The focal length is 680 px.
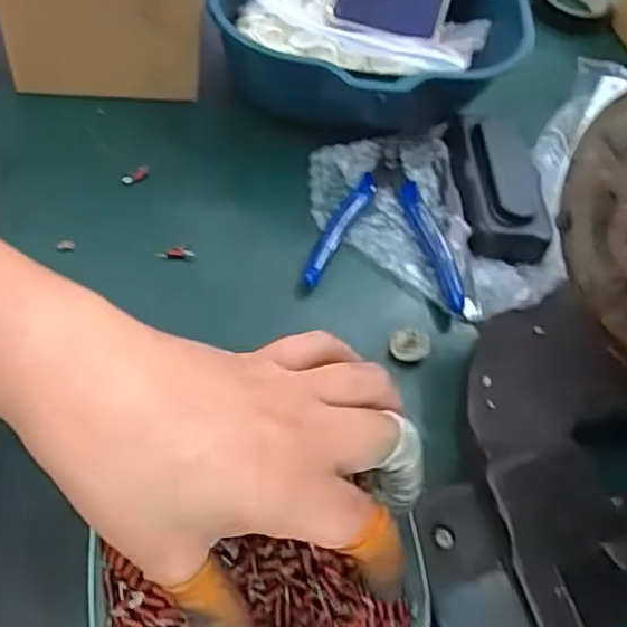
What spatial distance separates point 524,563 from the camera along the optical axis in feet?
0.99

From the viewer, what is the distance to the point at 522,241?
412 millimetres

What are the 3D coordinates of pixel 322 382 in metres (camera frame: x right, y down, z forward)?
(0.001, 0.024, 0.252)

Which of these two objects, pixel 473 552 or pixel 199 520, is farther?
pixel 473 552

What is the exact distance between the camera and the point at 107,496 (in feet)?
0.71

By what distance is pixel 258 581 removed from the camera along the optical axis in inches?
11.52

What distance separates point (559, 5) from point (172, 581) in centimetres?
53.1

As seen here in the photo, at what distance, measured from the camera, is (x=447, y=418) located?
14.29 inches

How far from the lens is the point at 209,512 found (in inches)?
8.69

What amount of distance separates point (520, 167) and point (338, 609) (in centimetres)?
27.2

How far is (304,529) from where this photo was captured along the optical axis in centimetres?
23.0

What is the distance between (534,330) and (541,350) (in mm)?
13

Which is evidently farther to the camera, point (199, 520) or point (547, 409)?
point (547, 409)

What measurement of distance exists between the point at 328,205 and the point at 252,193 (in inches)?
1.91

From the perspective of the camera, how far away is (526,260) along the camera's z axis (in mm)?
418

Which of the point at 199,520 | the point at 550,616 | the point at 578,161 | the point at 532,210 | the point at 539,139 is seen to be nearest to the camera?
the point at 199,520

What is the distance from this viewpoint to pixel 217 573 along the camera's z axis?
0.792 ft

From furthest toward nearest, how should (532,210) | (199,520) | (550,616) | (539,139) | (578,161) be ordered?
(539,139) → (532,210) → (578,161) → (550,616) → (199,520)

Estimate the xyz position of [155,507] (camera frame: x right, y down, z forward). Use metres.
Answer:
(-0.052, 0.061, 0.217)

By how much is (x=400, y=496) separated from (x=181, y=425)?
9.6 cm

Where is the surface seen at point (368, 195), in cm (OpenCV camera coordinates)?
(3.1, -7.5, 42.1)

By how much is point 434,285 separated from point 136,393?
0.737 ft
